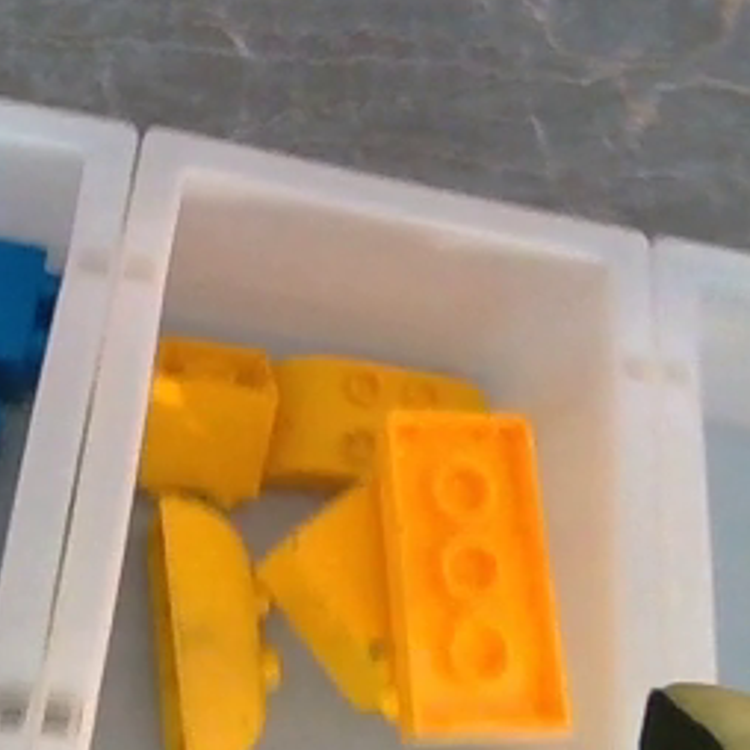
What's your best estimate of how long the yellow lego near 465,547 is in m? 0.063 metres
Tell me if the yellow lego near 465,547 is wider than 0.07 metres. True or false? false
